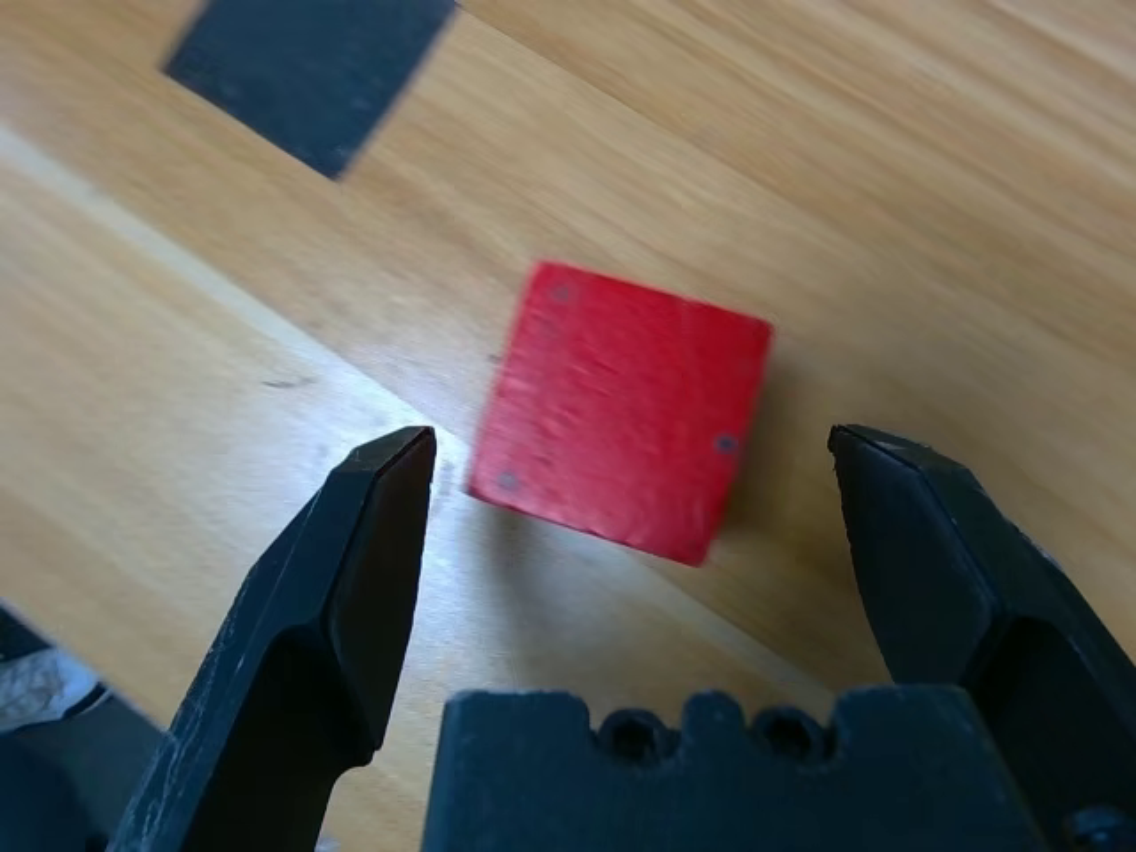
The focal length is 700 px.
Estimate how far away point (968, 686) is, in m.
0.08
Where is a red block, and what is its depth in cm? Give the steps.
Pixel: (622, 409)
Edges: (495, 370), (740, 447)
Size in the image = √((740 - 495)² + (447 - 370)²) = 257 px
True size ≈ 4.0 cm
Distance = focal length · true size / size in the image = 700 · 4.0 / 257 = 10.9 cm
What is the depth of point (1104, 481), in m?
0.14
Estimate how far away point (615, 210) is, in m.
0.15
